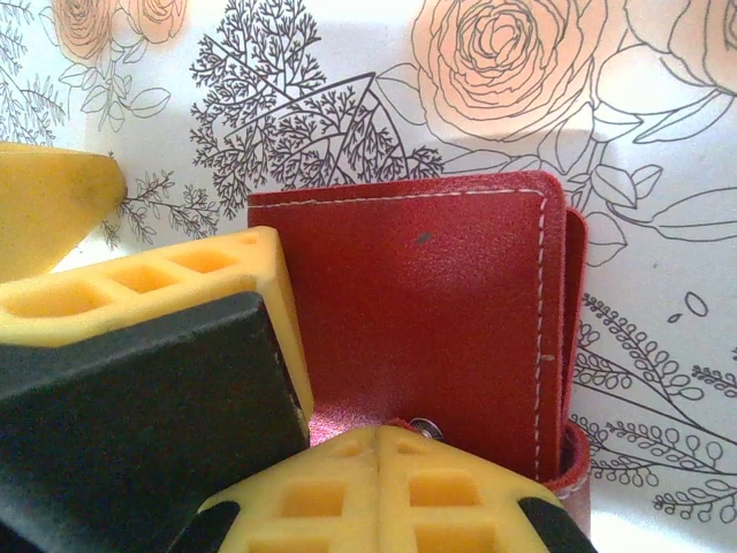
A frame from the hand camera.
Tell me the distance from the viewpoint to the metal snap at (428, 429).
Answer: approx. 90 mm
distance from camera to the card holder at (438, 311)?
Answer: approx. 84 mm
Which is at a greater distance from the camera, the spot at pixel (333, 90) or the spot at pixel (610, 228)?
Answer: the spot at pixel (333, 90)
